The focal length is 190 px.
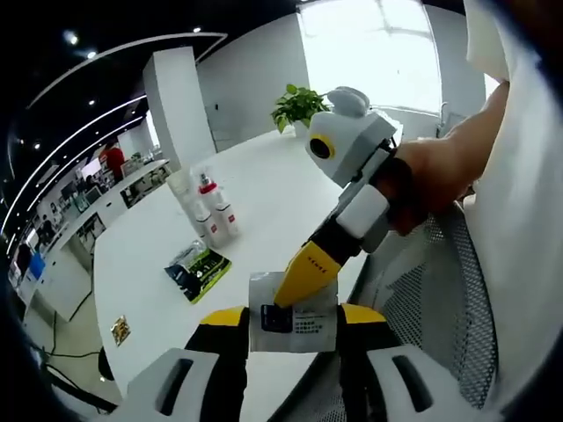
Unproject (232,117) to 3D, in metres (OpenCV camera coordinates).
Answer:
(-1.043, -1.908, 2.865)

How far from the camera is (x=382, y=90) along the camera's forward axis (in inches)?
64.15

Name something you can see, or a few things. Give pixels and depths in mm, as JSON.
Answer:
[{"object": "white tabletop", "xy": [264, 193], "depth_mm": 559}, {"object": "flat green-and-black packet", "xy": [196, 266], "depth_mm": 348}, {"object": "white sample sachet", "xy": [303, 316], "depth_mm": 109}, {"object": "potted plant", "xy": [297, 104], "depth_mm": 931}]

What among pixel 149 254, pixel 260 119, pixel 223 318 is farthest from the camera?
pixel 260 119

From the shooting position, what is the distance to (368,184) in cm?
10.9

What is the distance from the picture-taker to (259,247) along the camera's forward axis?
1.236 ft

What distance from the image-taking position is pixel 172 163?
241.0cm

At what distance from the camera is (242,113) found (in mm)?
2738

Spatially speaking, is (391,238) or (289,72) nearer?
(391,238)

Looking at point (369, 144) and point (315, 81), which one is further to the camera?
point (315, 81)

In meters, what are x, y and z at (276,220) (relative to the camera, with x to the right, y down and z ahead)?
(-0.032, -0.006, 0.442)

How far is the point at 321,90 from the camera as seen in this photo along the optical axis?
6.595ft

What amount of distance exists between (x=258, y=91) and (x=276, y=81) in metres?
0.381

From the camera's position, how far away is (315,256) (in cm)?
10.5

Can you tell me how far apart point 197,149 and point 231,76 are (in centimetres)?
145.1

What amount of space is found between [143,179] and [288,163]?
4012mm

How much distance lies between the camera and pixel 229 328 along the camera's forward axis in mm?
76

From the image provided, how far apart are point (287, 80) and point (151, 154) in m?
3.889
